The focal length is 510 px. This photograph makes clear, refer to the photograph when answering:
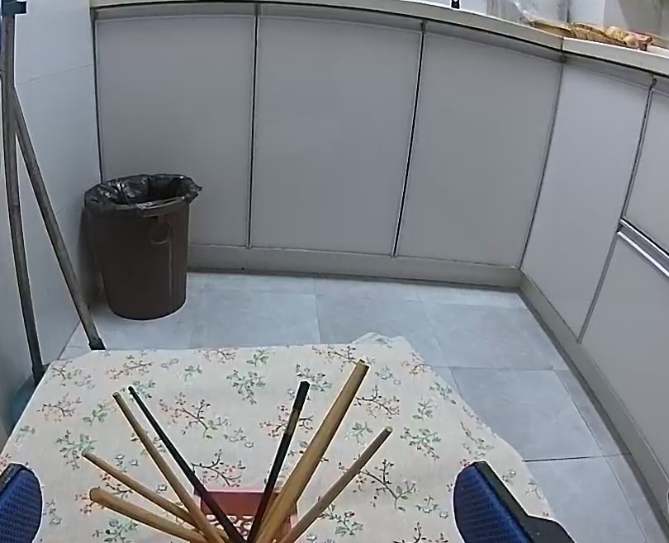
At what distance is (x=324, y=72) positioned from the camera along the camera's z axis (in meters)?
1.205

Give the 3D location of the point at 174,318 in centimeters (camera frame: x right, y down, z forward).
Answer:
(-39.2, 11.4, 120.8)

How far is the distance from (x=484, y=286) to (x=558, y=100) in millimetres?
612

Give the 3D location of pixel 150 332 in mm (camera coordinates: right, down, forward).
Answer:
(-434, 141, 1148)

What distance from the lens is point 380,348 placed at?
700 millimetres

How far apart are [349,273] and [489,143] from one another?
0.548 metres

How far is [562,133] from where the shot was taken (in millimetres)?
1267

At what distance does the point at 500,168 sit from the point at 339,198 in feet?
1.516

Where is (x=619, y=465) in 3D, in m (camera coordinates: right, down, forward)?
(0.635, 0.387, 0.920)

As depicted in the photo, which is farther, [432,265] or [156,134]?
[432,265]

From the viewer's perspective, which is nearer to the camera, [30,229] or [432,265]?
[30,229]

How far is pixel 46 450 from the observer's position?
0.465 meters

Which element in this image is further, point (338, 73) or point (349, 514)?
point (338, 73)

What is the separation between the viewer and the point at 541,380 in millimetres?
1167

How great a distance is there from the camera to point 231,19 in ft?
3.666

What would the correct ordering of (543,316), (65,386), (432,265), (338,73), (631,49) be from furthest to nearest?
1. (432,265)
2. (543,316)
3. (338,73)
4. (631,49)
5. (65,386)

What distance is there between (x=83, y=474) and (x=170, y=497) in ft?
0.331

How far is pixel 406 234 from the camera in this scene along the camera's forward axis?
1434 mm

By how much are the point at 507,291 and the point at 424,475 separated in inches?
45.02

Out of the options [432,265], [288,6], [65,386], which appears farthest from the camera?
[432,265]

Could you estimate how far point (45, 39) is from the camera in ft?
2.705

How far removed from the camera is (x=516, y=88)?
4.138 feet

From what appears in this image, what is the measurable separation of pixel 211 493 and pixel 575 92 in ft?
4.253
